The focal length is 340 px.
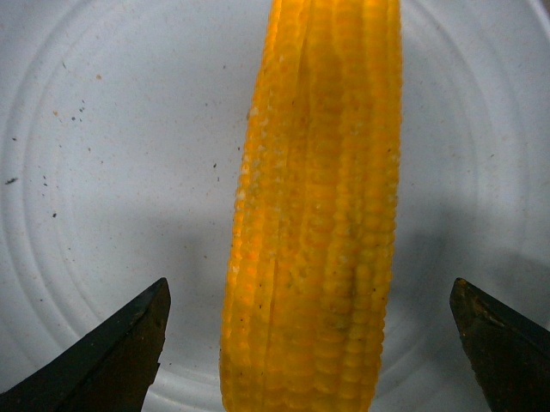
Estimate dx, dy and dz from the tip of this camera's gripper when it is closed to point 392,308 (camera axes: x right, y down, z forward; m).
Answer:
(0.036, 0.014, 0.027)

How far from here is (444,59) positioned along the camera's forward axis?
4.88 inches

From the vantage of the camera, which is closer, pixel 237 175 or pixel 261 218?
pixel 261 218

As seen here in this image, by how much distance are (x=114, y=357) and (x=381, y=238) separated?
0.070 metres

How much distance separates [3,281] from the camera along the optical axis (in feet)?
0.409

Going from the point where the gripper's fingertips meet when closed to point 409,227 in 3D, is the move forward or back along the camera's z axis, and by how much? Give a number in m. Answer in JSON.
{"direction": "forward", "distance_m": 0.026}

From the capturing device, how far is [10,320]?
0.414 feet

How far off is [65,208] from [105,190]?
0.017 metres

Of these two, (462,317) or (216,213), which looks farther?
(216,213)

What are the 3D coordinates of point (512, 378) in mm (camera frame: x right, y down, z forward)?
(55, 39, 78)

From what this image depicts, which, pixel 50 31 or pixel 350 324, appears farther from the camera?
pixel 50 31

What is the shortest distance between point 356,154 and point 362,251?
2.5 cm

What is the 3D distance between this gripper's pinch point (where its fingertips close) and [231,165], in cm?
5.4

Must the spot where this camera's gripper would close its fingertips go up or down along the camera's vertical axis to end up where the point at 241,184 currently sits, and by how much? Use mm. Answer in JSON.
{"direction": "up", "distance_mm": 30}

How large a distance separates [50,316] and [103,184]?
2.16 inches

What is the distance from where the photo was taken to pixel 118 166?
0.129 meters

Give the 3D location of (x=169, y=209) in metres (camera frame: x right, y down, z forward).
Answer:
(-0.040, 0.000, 0.129)

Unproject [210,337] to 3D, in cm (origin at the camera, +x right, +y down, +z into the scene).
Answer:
(-2.5, 4.9, 13.0)

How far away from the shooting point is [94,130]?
12.8 cm

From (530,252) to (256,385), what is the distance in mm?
104

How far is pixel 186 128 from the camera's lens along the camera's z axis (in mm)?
128

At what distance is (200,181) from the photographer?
12.9 centimetres

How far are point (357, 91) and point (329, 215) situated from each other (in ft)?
0.107

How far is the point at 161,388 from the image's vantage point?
13.1 centimetres

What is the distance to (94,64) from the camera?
126 millimetres
